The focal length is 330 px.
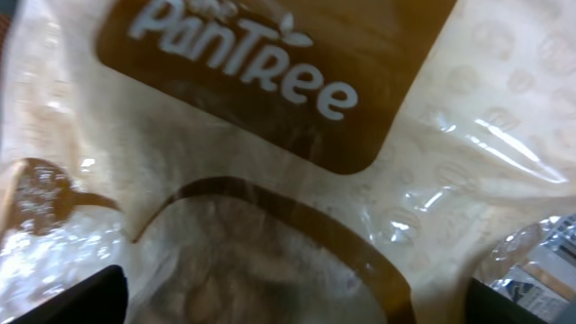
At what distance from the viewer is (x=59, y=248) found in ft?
0.325

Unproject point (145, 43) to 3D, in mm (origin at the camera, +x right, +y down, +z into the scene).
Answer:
(-36, -30, 82)

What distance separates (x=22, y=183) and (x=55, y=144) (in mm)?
16

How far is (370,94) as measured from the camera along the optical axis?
0.083 metres

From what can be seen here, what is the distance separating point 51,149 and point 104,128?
0.020m

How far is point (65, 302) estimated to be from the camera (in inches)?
2.68

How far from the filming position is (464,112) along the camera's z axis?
86mm

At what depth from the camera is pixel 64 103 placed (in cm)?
9.4

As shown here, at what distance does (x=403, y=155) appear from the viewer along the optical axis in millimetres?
86

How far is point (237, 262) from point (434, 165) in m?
0.056

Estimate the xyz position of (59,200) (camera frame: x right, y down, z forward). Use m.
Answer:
(-0.068, 0.012, 0.097)

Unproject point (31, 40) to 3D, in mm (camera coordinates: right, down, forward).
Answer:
(-75, -35, 94)

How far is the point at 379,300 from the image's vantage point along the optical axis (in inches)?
3.30

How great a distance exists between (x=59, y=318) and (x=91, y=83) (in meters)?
0.059

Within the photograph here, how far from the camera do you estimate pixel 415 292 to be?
85mm

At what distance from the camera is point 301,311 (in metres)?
0.084

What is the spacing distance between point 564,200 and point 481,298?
1.65 inches

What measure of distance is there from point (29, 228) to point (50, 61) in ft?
0.167
